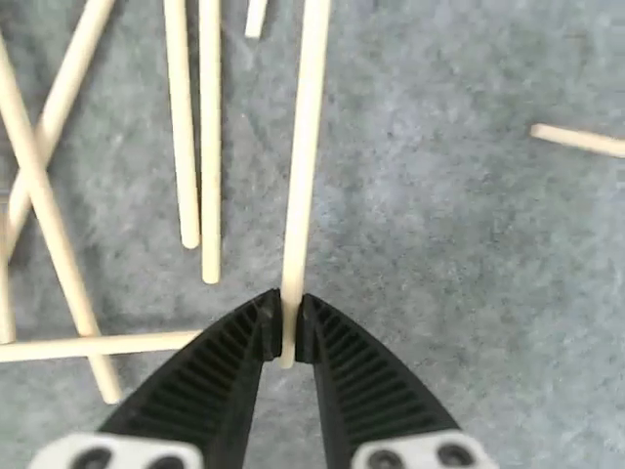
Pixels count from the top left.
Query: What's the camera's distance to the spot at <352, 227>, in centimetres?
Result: 15.9 centimetres.
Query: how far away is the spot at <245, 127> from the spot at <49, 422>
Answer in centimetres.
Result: 12.3 centimetres.
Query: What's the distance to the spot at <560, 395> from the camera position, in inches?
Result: 8.0 inches.
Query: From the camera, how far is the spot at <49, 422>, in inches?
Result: 6.1 inches.
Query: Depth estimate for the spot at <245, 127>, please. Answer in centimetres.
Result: 14.1 centimetres.
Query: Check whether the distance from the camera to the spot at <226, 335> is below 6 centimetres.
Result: No.
